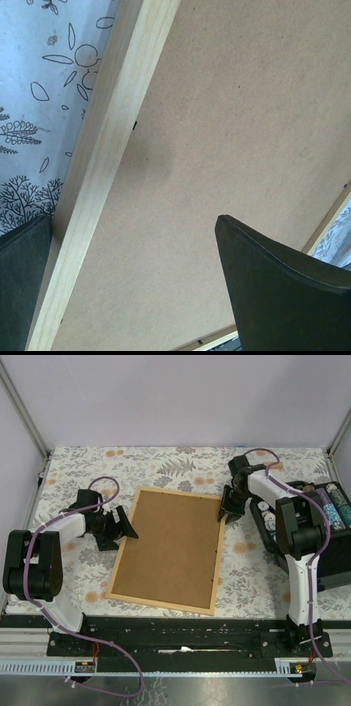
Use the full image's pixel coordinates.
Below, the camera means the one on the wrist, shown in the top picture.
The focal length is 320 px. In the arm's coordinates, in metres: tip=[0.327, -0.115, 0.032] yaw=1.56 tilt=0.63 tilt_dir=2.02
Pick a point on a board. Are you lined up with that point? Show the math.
Board: at (251, 132)
Going straight down, the gripper lands at: (117, 200)
Gap right in the image ≈ 0.094 m
Gap up in the image ≈ 0.015 m
Image right, in the arm's axes = (cos(yaw), sin(yaw)) = (cos(1.56), sin(1.56)) = (0.011, 1.000)
Image up, in the arm's axes = (-sin(yaw), cos(yaw)) = (-1.000, 0.011)
Move = gap right × image right + gap up × image up = 0.094 × (0.011, 1.000) + 0.015 × (-1.000, 0.011) = (-0.014, 0.094) m
Goal = tip + move = (0.327, -0.115) + (-0.014, 0.094) = (0.313, -0.021) m
Distance to move = √((-0.014)² + 0.094²) = 0.095 m
Lined up (within 0.02 m)? 0.095 ≥ 0.02, so no
